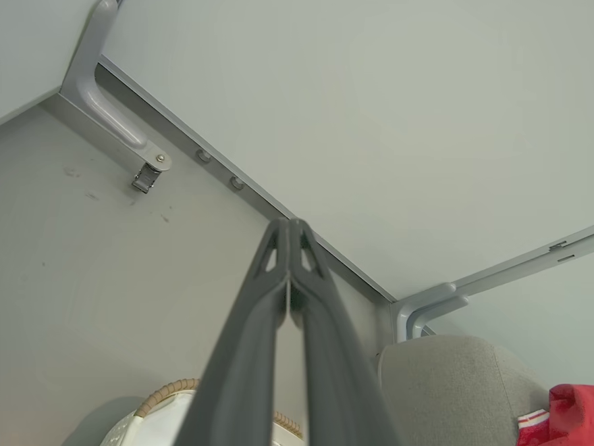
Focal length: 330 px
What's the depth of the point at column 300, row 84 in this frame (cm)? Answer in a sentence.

Looking through the camera, the point at column 300, row 84 is about 58.2 cm away.

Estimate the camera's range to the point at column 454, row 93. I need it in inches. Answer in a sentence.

Seen from the camera, the point at column 454, row 93 lies at a depth of 22.0 in.

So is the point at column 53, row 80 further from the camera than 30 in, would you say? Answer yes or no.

no

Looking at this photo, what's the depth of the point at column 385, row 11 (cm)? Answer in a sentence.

In camera coordinates, the point at column 385, row 11 has a depth of 48.8 cm.

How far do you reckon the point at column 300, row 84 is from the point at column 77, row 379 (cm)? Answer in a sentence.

The Euclidean distance from the point at column 300, row 84 to the point at column 77, row 379 measures 56.7 cm.

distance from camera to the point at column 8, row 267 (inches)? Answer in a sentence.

From where the picture was taken, the point at column 8, row 267 is about 16.0 in away.

